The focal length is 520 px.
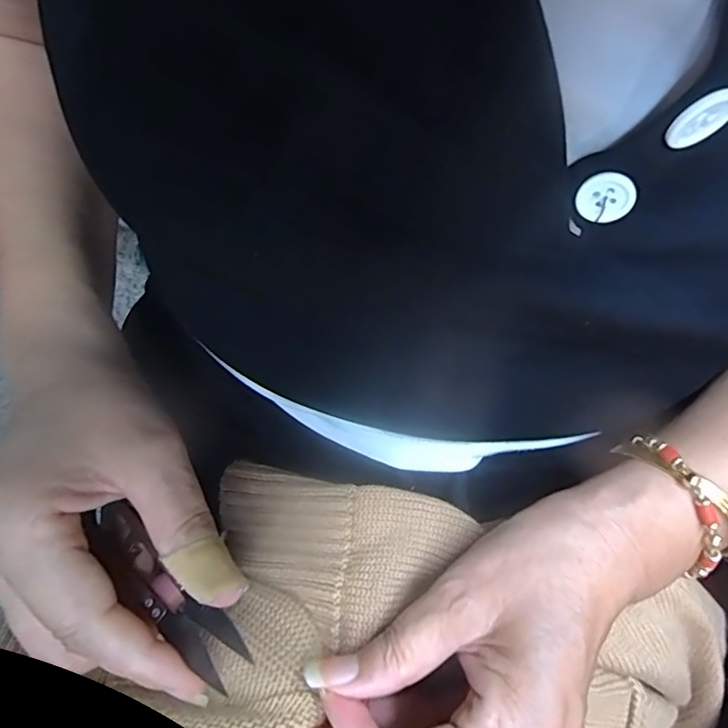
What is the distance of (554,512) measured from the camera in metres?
0.202

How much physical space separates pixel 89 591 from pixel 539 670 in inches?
5.61

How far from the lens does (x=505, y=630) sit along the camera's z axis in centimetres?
17.2

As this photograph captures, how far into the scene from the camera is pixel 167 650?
0.172 meters

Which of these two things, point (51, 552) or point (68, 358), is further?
point (68, 358)

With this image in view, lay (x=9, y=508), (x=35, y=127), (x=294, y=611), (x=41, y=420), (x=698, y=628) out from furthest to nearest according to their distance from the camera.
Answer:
(x=698, y=628), (x=35, y=127), (x=294, y=611), (x=41, y=420), (x=9, y=508)

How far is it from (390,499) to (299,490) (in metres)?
0.043

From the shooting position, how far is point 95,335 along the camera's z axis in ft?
0.687

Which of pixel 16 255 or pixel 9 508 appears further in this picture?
pixel 16 255

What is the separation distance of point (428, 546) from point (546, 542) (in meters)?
0.053

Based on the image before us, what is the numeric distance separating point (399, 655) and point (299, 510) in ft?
0.255

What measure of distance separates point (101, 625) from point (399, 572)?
110 mm

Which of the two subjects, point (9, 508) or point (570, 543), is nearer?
point (9, 508)

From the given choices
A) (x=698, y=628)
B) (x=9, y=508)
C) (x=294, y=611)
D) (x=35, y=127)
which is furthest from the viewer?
(x=698, y=628)

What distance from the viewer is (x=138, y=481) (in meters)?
0.180

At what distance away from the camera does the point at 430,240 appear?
0.150 meters

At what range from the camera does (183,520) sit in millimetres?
180

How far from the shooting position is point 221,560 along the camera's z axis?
7.10 inches

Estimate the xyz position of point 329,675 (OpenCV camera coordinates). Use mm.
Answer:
(-12, 110, 184)

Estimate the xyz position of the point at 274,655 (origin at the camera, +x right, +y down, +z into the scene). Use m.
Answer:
(-0.034, 0.111, 0.199)

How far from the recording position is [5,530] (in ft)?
0.519

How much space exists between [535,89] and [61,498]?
0.178 m

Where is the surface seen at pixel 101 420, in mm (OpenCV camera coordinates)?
(-91, 20, 182)
